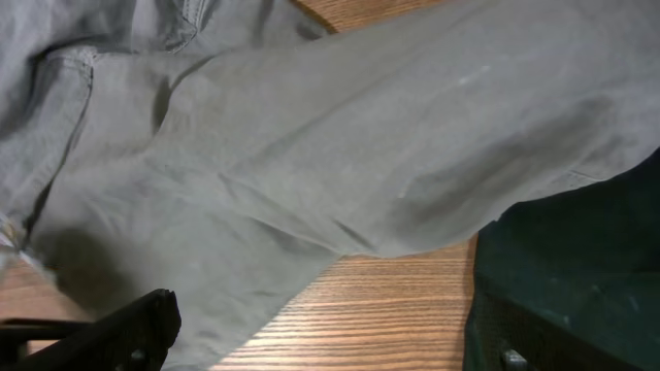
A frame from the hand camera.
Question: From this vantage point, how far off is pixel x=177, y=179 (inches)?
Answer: about 10.3 in

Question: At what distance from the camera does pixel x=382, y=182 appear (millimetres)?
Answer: about 227 mm

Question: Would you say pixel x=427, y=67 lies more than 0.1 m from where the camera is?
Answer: yes

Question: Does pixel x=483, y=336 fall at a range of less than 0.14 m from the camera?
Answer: yes

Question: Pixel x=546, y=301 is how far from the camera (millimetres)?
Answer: about 224 mm

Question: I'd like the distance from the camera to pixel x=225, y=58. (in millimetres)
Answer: about 235 mm

